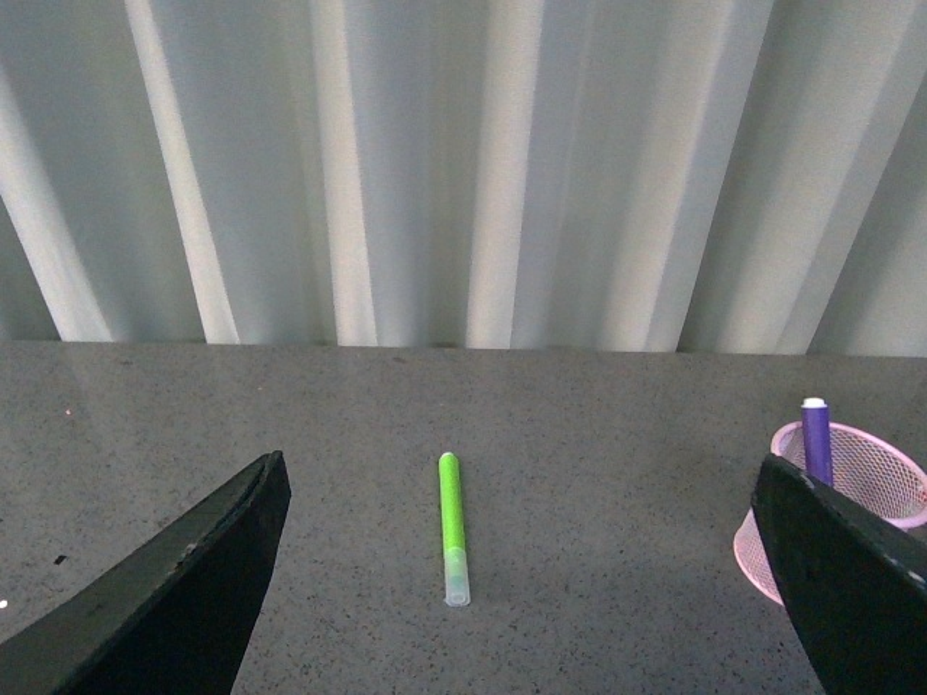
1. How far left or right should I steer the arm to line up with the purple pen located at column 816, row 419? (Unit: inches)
It comes to 8.9 in to the right.
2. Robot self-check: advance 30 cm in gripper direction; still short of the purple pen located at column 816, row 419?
no
